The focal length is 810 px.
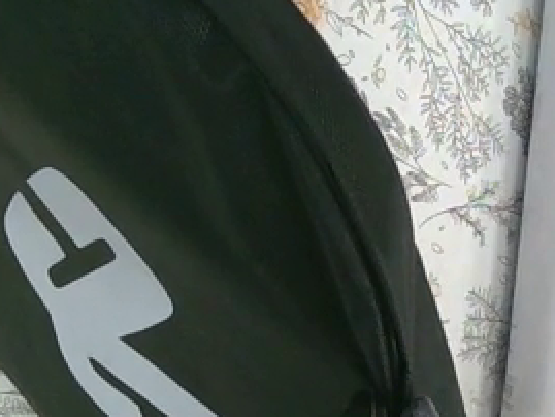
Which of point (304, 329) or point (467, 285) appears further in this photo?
point (467, 285)

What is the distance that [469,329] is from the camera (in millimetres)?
453

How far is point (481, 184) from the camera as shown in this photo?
1.473 feet

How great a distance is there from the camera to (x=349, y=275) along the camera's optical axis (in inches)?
5.84

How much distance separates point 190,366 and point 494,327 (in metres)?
0.314

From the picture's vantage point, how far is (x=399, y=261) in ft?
0.484

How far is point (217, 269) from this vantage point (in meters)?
0.174

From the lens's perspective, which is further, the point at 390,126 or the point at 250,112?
the point at 390,126

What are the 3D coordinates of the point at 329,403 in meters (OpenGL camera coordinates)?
(0.010, -0.040, -0.161)

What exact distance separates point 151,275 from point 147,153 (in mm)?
29

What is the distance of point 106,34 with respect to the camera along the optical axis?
17.6 cm

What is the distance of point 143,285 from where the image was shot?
0.630ft

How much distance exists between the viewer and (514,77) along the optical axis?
17.97 inches

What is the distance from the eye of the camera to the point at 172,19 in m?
0.165

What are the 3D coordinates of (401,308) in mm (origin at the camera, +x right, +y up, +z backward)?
(22, -18, -144)

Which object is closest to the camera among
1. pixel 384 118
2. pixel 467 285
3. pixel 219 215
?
pixel 219 215

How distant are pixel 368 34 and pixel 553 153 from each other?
12.4cm

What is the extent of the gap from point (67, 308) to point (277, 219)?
81 mm

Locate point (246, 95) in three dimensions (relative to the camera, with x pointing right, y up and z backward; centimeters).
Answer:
(-0.5, 2.1, -15.9)

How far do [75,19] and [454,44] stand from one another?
0.290m

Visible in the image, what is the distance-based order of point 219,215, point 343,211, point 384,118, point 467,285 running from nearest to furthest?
point 343,211 → point 219,215 → point 384,118 → point 467,285

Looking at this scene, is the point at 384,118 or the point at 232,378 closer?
the point at 232,378
